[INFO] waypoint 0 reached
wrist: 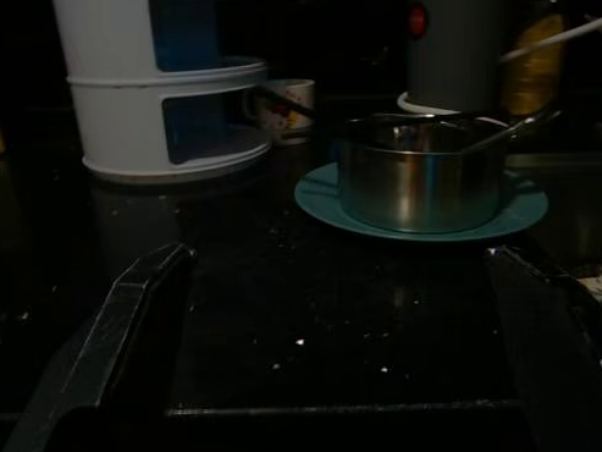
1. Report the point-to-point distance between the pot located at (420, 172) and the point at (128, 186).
About 12.3 in.
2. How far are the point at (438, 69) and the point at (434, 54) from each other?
About 0.7 in.
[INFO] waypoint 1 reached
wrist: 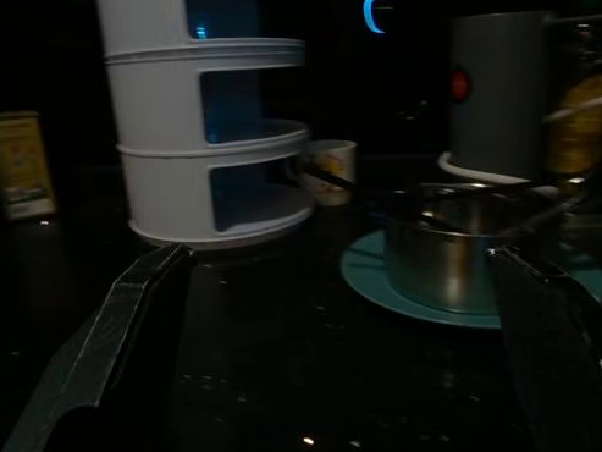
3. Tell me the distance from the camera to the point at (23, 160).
About 25.9 in.
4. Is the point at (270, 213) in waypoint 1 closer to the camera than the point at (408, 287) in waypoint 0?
No.
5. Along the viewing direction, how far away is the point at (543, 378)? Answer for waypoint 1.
About 3.2 in.
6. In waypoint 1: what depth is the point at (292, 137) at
About 21.8 in.
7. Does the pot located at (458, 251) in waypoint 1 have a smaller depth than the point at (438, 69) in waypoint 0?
Yes.
